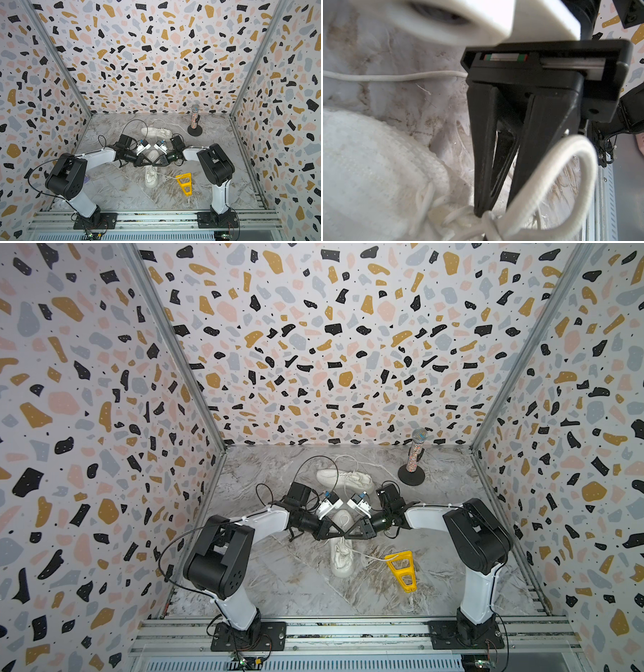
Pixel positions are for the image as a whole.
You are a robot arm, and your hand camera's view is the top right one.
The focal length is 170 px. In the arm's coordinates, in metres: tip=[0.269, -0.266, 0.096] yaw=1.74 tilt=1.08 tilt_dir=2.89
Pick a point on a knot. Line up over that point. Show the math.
Knot: at (492, 230)
Where the gripper would land: (501, 231)
Offset right in the image ≈ -0.016 m
Offset up in the image ≈ 0.001 m
Image right, in the arm's axes = (cos(yaw), sin(yaw)) = (cos(1.74), sin(1.74)) = (-0.168, 0.986)
Image up, in the arm's axes = (-sin(yaw), cos(yaw)) = (-0.986, -0.168)
Move = offset right · image right + offset up · image up = -0.016 · (-0.168, 0.986) + 0.001 · (-0.986, -0.168) = (0.002, -0.016) m
New position = tip + move = (0.269, -0.266) + (0.002, -0.016) = (0.271, -0.282) m
Distance to move = √(0.002² + (-0.016)²) = 0.016 m
Lined up to begin with (within 0.02 m)? 0.016 < 0.02, so yes
